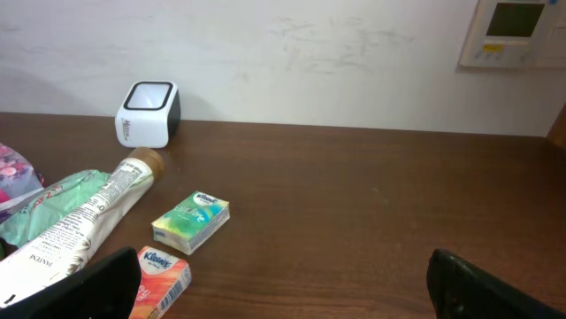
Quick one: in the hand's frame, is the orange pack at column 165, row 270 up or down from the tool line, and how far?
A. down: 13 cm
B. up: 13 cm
A. down: 13 cm
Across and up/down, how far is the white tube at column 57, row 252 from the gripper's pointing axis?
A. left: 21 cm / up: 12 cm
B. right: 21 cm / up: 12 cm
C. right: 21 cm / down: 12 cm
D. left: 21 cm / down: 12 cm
D. left: 21 cm / down: 12 cm
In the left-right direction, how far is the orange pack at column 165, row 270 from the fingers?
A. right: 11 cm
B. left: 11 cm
B. left: 11 cm
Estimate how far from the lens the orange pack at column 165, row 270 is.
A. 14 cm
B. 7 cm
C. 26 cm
C. 26 cm
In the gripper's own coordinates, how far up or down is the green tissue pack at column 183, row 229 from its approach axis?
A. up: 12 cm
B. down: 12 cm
B. down: 12 cm
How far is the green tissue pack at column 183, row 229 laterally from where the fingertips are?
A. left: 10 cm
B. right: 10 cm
A. left: 10 cm
